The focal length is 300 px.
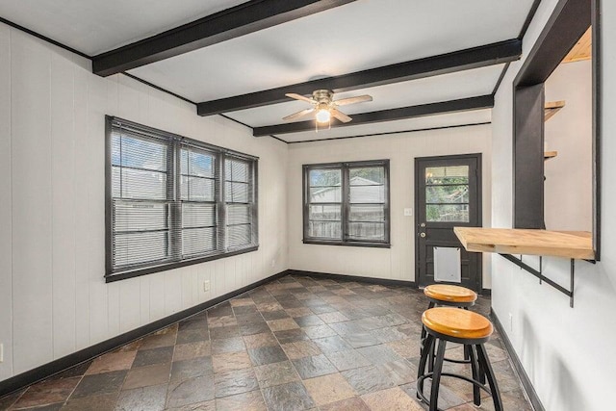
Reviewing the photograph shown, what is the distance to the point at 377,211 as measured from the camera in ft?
17.8

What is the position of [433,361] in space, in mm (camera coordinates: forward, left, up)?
(2332, -970, -1204)

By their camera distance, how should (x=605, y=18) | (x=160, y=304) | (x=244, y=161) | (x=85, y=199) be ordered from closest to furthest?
(x=605, y=18)
(x=85, y=199)
(x=160, y=304)
(x=244, y=161)

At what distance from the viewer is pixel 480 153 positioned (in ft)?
15.4

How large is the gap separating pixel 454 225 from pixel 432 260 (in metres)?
0.67

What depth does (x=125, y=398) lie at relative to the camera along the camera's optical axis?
217cm

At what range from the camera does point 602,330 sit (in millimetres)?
1233

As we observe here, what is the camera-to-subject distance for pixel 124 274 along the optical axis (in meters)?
3.00

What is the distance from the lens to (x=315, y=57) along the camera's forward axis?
270 centimetres

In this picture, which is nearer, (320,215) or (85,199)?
(85,199)

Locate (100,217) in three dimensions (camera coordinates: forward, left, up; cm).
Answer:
(281, 193, -11)

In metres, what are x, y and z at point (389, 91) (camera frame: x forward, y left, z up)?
(3.53, -0.95, 1.33)

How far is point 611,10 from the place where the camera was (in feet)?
3.77

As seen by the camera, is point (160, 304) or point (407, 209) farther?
point (407, 209)

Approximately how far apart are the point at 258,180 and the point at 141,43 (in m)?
2.92

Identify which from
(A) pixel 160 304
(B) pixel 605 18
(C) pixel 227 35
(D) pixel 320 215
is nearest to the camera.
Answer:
(B) pixel 605 18

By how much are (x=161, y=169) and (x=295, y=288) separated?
2.85 metres

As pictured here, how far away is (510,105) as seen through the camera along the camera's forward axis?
2.77 meters

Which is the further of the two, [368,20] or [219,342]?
[219,342]

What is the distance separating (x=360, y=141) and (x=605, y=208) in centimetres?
449

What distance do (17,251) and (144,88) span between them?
6.35 feet

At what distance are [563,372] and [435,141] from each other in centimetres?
394

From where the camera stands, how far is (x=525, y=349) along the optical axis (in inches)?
91.7
